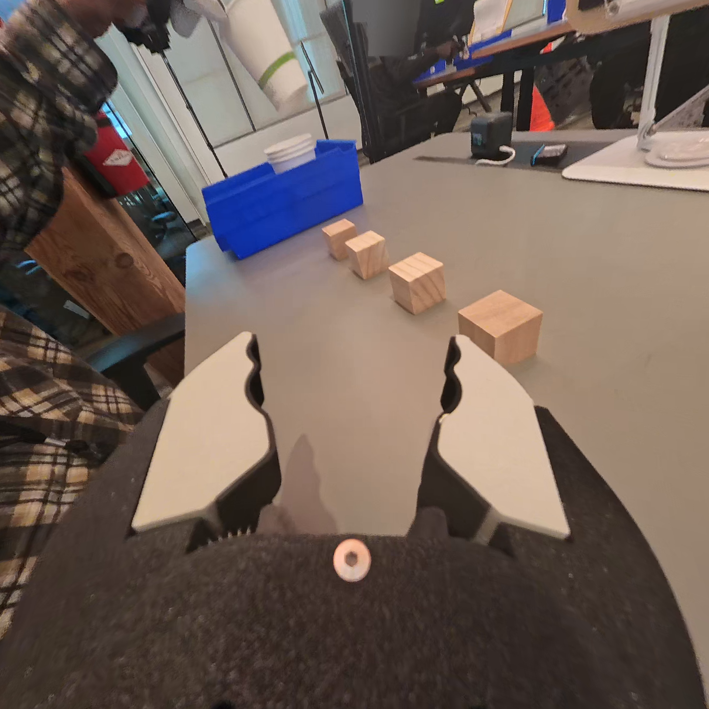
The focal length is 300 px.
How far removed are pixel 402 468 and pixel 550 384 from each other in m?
0.12

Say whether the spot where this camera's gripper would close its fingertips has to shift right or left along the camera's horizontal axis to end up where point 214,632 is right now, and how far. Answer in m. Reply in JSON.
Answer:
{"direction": "left", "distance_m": 0.019}

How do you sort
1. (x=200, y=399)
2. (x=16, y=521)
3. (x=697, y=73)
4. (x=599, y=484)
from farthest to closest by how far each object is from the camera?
(x=697, y=73), (x=16, y=521), (x=200, y=399), (x=599, y=484)

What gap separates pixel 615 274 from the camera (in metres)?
0.26

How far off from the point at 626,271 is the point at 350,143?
1.559ft

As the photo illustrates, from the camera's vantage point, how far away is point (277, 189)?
0.50 meters

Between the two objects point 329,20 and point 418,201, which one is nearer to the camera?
point 418,201

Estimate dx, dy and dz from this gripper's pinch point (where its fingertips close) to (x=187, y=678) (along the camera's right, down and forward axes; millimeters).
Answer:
(-21, 50, -106)

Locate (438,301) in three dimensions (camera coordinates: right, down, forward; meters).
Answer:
(0.085, -0.053, 0.299)

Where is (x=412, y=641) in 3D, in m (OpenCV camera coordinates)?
(0.008, 0.039, 0.041)

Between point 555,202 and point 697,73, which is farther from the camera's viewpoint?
point 697,73

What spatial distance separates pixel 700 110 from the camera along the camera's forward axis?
1.05 m

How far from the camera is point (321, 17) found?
5.198 feet

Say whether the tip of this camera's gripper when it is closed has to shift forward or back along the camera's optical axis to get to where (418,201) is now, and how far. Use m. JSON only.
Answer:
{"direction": "forward", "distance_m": 0.369}

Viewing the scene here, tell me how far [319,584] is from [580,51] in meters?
2.24

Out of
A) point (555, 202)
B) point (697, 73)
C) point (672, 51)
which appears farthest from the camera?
point (697, 73)

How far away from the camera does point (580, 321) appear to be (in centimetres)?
23.3

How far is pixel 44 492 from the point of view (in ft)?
0.81

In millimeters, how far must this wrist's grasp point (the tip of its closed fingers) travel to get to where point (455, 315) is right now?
167

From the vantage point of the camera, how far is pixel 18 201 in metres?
0.38

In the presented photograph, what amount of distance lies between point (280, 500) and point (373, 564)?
16.7 centimetres

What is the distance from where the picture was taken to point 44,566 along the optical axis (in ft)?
0.17

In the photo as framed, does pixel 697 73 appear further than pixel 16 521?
Yes

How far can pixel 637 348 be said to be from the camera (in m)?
0.20

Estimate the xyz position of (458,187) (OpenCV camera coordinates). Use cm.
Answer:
(17.7, -28.4, 50.7)

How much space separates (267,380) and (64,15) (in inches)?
19.56

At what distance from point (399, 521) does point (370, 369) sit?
0.12 metres
